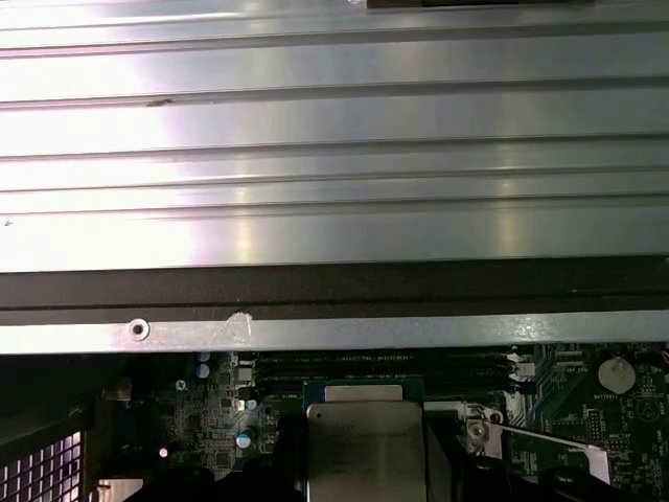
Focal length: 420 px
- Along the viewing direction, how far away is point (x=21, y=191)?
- About 28.2 centimeters from the camera.
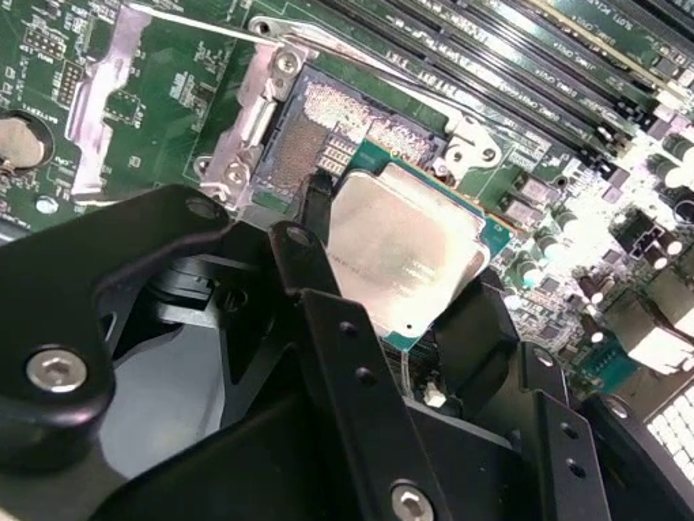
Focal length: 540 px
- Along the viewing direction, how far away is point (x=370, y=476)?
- About 6.5 centimeters from the camera.
